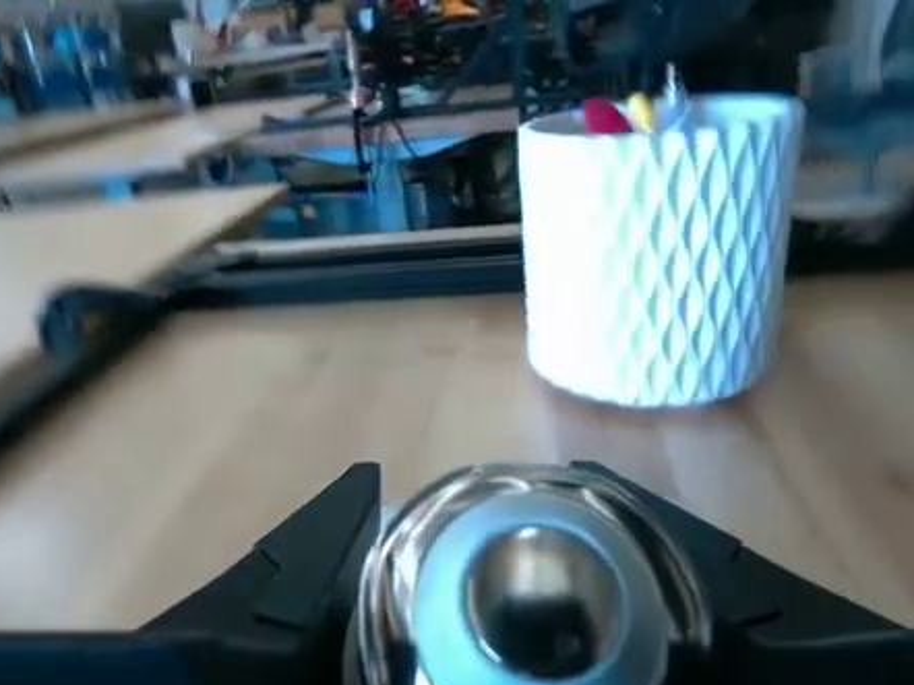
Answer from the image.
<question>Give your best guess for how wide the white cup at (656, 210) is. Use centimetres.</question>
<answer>10.9cm</answer>
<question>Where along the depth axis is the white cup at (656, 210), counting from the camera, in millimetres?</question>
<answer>266mm</answer>
